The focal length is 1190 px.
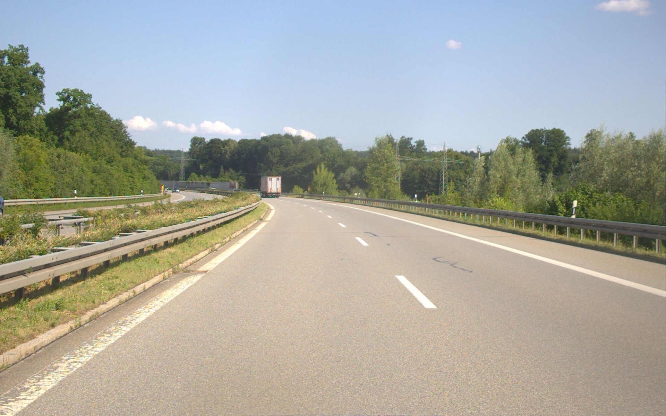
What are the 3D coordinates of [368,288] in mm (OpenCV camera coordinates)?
(596, 1324, 18580)

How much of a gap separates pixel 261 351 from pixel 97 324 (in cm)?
285

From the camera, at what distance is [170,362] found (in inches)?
414

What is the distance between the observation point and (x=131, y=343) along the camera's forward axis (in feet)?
38.6

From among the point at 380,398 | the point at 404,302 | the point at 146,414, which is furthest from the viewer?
the point at 404,302

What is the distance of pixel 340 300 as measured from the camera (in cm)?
1671

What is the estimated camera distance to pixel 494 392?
29.7 ft

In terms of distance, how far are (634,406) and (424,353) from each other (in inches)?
116

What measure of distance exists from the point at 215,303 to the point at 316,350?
4.91 meters

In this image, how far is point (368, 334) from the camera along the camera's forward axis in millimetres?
12610

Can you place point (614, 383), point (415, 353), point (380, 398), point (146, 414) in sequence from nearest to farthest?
point (146, 414)
point (380, 398)
point (614, 383)
point (415, 353)

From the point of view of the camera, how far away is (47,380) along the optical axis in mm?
9525

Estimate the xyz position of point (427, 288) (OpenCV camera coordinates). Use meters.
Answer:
(1.52, 1.33, 18.59)

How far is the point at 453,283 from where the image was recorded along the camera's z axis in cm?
1964

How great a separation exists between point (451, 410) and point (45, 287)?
8.58 m

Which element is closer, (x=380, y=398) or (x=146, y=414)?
(x=146, y=414)

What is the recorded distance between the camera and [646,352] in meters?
11.4

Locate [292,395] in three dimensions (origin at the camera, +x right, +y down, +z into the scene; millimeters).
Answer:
(-288, 1433, 8941)

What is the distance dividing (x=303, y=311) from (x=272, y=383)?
5.61 meters

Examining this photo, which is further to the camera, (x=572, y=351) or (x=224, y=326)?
(x=224, y=326)

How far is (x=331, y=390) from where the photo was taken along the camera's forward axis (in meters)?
9.11

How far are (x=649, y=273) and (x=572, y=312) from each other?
24.5ft

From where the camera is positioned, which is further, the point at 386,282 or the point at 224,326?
the point at 386,282
